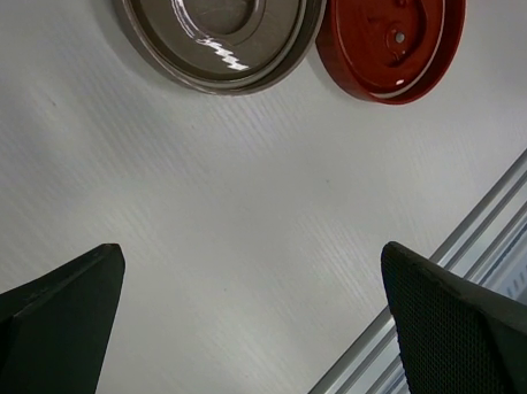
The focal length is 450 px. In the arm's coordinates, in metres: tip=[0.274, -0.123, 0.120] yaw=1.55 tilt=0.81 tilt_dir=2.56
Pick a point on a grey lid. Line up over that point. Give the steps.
Grey lid: pixel (220, 0)
Where the gripper would land: (153, 196)
Error right in the picture ≈ 0.038 m
Error up in the picture ≈ 0.102 m
Picture right, in the arm's axes = (cos(yaw), sin(yaw)) = (cos(1.55), sin(1.55)) = (0.021, 1.000)
Picture up, in the arm's axes = (-sin(yaw), cos(yaw)) = (-1.000, 0.021)
Move = error right × picture right + error up × picture up = 0.038 × (0.021, 1.000) + 0.102 × (-1.000, 0.021) = (-0.101, 0.040) m
New position = tip + move = (0.274, -0.123) + (-0.101, 0.040) = (0.173, -0.083) m
Distance to move = √((-0.101)² + 0.040²) = 0.109 m
Lined up to begin with (within 0.02 m)? 0.109 ≥ 0.02, so no
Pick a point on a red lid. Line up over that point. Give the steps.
Red lid: pixel (394, 23)
Where the gripper would land: (153, 196)
Error right in the picture ≈ 0.164 m
Error up in the picture ≈ 0.098 m
Picture right, in the arm's axes = (cos(yaw), sin(yaw)) = (cos(1.55), sin(1.55)) = (0.021, 1.000)
Picture up, in the arm's axes = (-sin(yaw), cos(yaw)) = (-1.000, 0.021)
Move = error right × picture right + error up × picture up = 0.164 × (0.021, 1.000) + 0.098 × (-1.000, 0.021) = (-0.095, 0.166) m
New position = tip + move = (0.274, -0.123) + (-0.095, 0.166) = (0.179, 0.043) m
Distance to move = √((-0.095)² + 0.166²) = 0.191 m
Lined up to begin with (within 0.02 m)? 0.191 ≥ 0.02, so no
